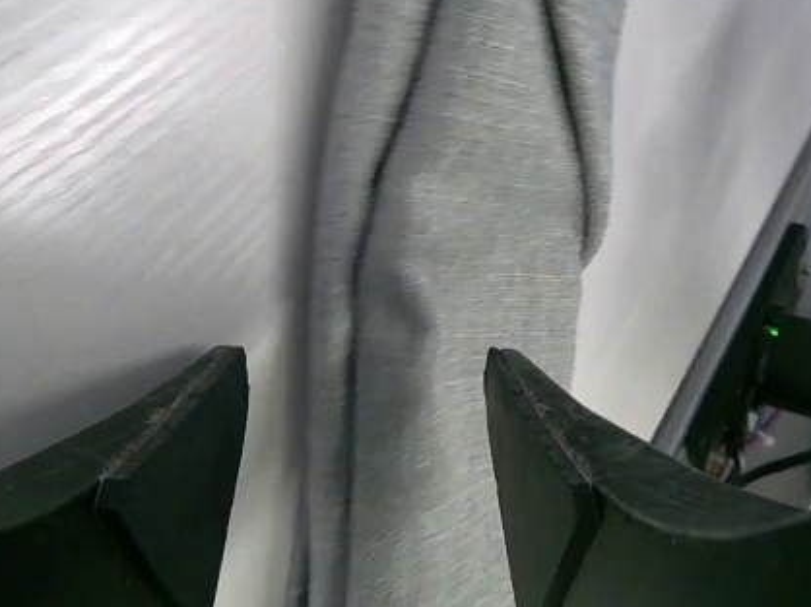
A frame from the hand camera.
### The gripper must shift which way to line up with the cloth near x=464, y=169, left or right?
Right for the cloth near x=464, y=169.

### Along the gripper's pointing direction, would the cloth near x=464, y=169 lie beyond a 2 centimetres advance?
Yes

